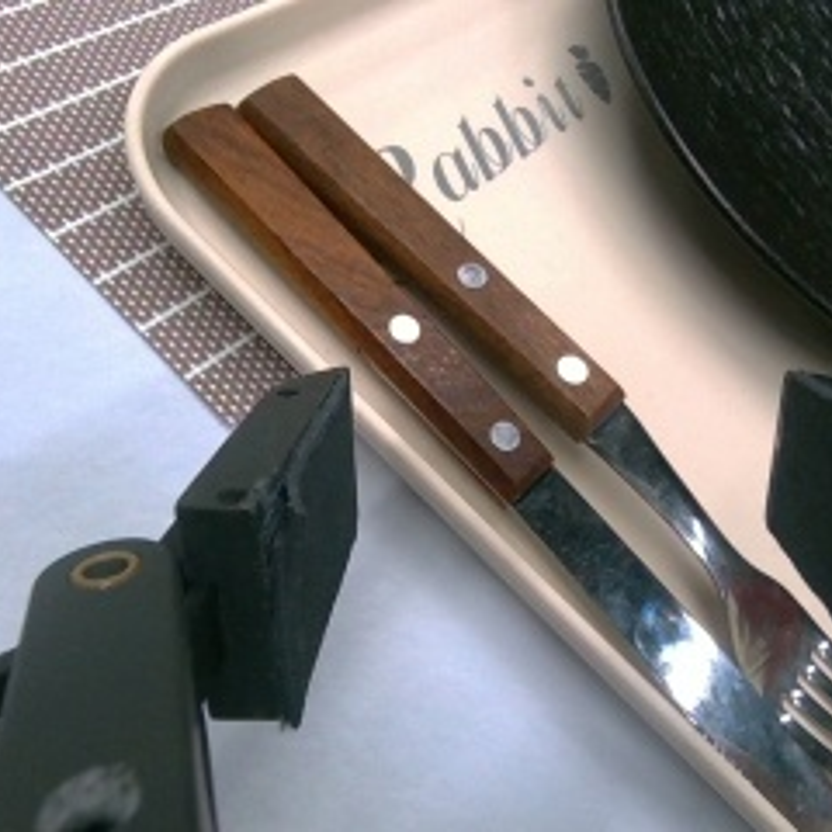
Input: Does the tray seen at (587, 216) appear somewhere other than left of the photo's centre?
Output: yes
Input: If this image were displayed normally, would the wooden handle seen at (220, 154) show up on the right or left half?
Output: left
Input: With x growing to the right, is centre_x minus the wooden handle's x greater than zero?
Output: yes
